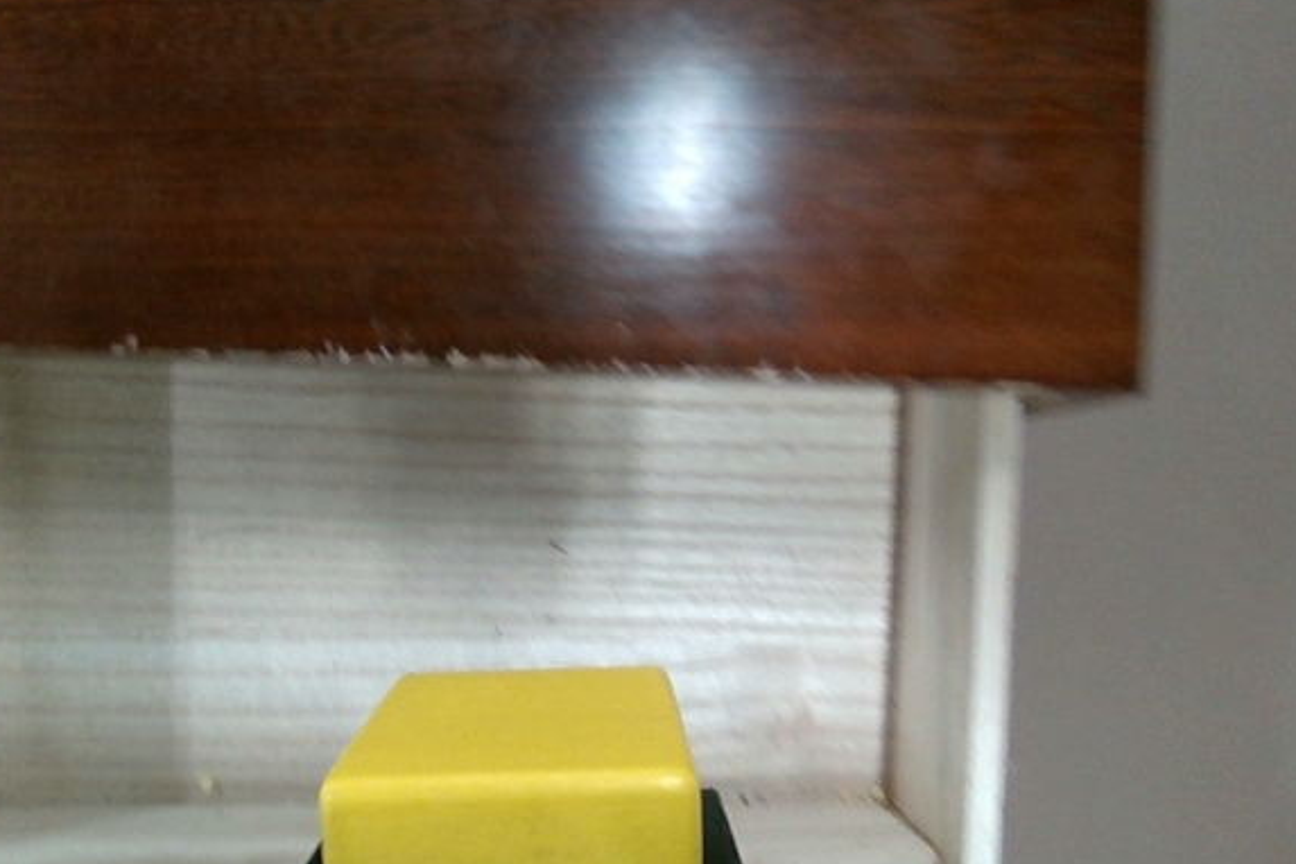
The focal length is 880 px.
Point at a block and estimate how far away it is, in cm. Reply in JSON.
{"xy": [512, 813], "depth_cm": 11.4}
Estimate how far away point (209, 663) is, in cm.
28.3
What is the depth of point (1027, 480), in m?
0.371
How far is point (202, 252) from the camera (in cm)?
19.2
